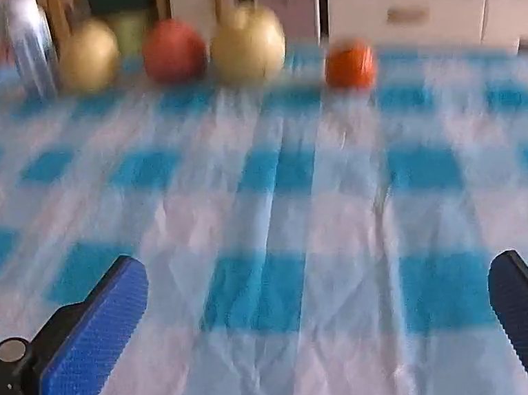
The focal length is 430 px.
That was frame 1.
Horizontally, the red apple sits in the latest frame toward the left.
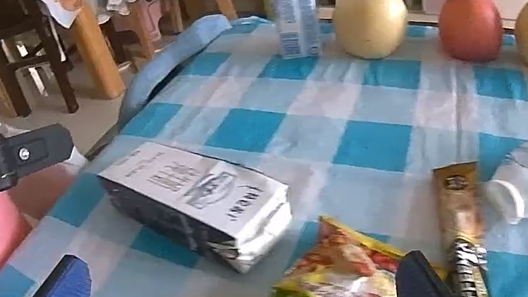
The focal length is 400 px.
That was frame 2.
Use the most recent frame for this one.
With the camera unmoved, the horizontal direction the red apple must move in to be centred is left.
